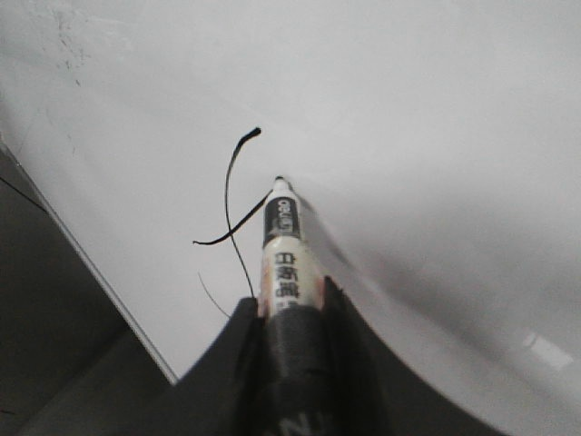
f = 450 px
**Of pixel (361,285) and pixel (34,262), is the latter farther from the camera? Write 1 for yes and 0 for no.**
1

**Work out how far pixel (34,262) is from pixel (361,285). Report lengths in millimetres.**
909 millimeters.

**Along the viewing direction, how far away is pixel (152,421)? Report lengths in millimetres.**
65 millimeters.

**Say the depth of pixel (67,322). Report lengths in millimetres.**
1091 millimeters.

